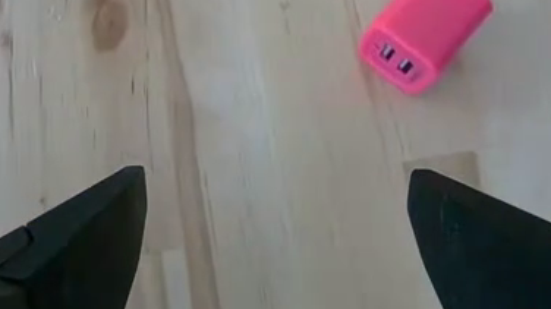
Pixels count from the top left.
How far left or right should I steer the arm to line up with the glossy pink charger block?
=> It comes to 63 mm right.
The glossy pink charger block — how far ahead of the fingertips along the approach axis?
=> 85 mm in the pointing direction.
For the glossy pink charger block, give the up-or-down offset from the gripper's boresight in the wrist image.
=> Offset is 25 mm up.
